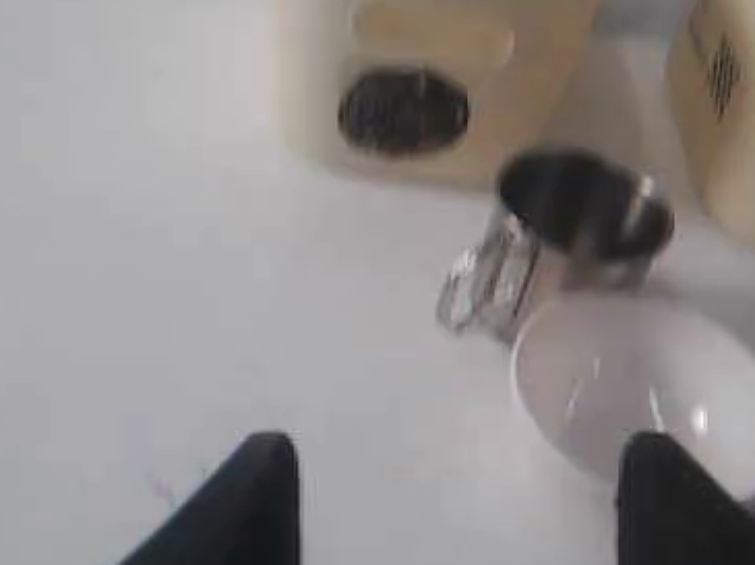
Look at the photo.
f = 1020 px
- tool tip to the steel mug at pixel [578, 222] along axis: 35.8 centimeters
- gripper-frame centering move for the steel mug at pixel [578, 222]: 6.1 centimeters right, then 9.4 centimeters down
